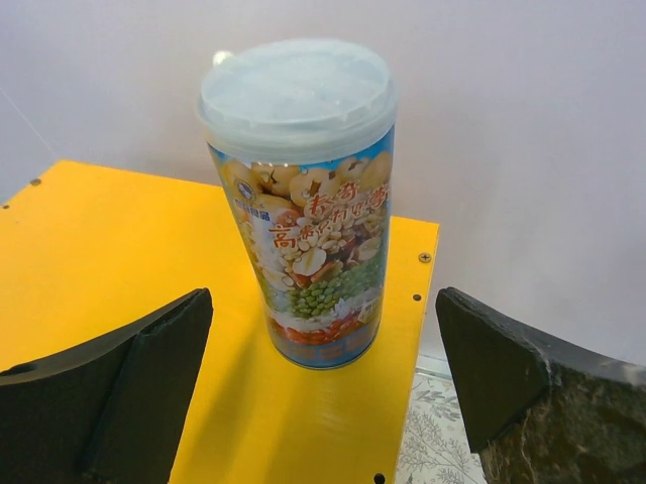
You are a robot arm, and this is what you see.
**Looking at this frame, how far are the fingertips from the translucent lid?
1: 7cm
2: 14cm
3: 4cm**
1

